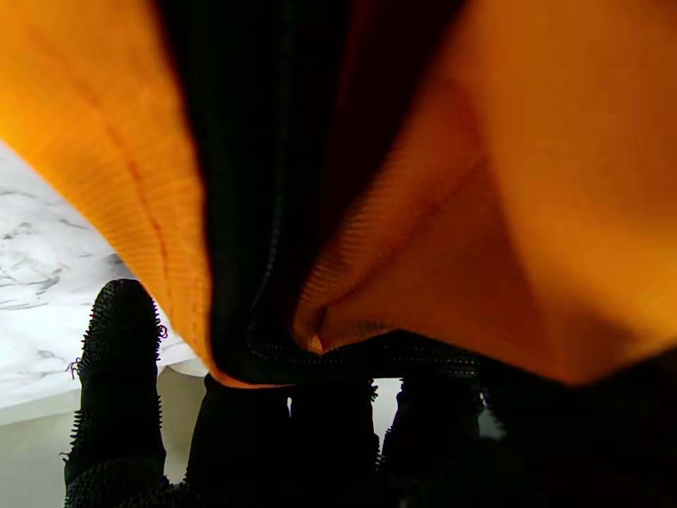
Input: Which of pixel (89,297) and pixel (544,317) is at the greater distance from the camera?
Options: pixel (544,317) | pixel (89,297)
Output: pixel (89,297)
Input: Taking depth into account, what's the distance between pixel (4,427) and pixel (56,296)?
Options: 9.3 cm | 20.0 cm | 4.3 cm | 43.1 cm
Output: 43.1 cm
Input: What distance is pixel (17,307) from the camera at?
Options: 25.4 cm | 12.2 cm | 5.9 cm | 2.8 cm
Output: 12.2 cm
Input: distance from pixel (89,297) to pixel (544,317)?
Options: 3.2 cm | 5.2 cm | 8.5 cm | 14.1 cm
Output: 14.1 cm
